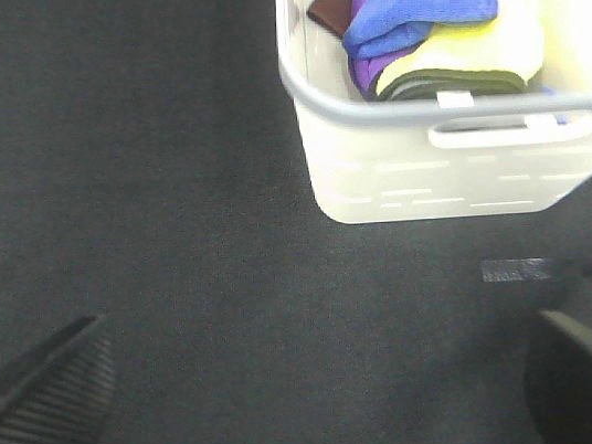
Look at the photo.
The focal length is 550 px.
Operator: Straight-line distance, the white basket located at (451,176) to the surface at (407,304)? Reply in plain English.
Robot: ~128 millimetres
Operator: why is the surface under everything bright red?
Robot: it's not red, the surface is a dark, blackish grey.
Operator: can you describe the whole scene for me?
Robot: a white plastic basket with folded cloths in blue, purple and yellow sits at the top right of a dark surface. most of the surface is empty, apart from a small shiny dark strip below the basket. the blurry dark gripper fingers poke in at the lower left and right edges.
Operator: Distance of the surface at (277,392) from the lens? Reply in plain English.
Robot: About 429 millimetres from the camera.
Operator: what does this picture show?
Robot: it shows a white plastic bin holding some colorful folded cloths on a dark surface, with dark gripper fingers at the bottom corners.
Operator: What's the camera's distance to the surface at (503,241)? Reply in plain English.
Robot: It's about 474 millimetres away.
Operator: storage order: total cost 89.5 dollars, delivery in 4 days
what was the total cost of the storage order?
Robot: 89.5 dollars
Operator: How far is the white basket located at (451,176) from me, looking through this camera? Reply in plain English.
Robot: About 374 millimetres from the camera.
